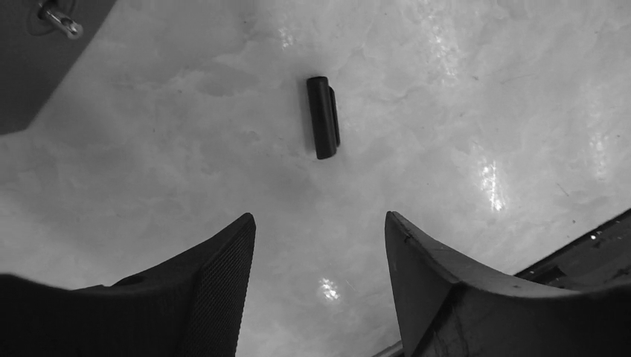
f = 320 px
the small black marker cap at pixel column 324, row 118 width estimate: 13 mm
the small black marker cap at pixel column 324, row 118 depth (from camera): 163 mm
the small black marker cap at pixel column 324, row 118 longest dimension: 41 mm
